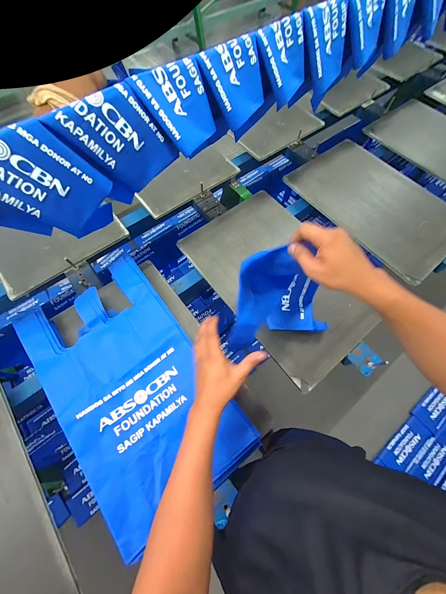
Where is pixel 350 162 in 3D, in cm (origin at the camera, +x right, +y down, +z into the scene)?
(51.6, -54.4, 92.0)

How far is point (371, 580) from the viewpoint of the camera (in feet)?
0.576

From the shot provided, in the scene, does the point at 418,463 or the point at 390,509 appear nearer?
the point at 390,509

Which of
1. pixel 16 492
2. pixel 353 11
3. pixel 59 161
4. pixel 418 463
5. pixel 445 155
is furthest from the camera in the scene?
pixel 418 463

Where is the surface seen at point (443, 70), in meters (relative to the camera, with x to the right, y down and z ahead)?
(1.295, -1.329, 1.339)

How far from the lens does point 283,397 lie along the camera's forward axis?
3.331 ft

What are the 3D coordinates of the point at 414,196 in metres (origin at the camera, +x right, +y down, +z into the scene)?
(0.691, -0.363, 0.826)

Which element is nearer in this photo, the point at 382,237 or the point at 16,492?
the point at 16,492

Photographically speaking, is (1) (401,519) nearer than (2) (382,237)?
Yes

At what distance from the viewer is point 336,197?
2.805 feet

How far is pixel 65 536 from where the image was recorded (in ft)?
3.545

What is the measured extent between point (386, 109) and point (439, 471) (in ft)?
5.918

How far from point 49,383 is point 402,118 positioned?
1703mm

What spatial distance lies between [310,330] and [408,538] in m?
0.452

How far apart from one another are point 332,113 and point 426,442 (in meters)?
1.754

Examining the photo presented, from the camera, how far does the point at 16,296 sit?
2.286ft

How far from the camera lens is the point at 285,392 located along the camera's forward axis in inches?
40.21

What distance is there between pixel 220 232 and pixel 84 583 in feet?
5.512

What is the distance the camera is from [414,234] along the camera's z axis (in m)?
0.803

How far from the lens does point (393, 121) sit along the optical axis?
1053mm

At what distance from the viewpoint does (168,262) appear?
139.7 cm

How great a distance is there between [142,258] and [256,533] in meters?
1.066

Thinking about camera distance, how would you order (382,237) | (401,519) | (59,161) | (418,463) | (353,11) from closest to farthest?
1. (401,519)
2. (59,161)
3. (353,11)
4. (382,237)
5. (418,463)
